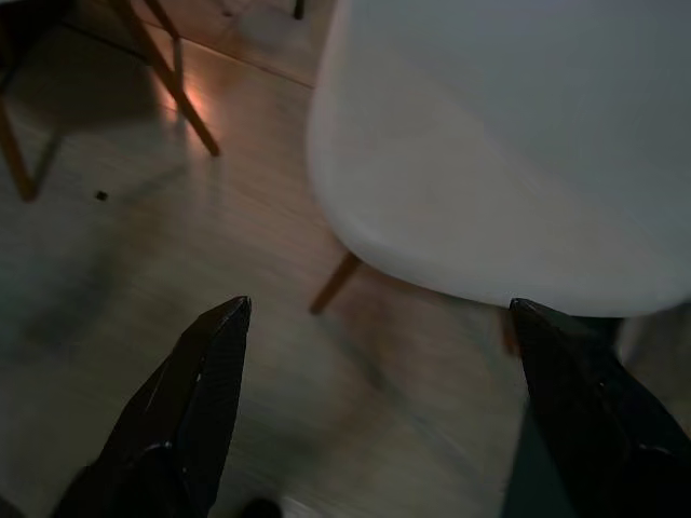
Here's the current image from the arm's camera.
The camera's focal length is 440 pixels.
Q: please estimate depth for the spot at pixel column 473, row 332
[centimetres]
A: 86.1 cm
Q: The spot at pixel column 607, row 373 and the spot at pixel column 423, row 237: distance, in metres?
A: 0.343 m
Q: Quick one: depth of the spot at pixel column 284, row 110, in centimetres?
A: 101.8 cm
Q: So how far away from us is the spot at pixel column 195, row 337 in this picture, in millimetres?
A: 88 mm
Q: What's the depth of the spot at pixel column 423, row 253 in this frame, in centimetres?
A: 41.3 cm
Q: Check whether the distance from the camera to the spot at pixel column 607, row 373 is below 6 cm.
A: no
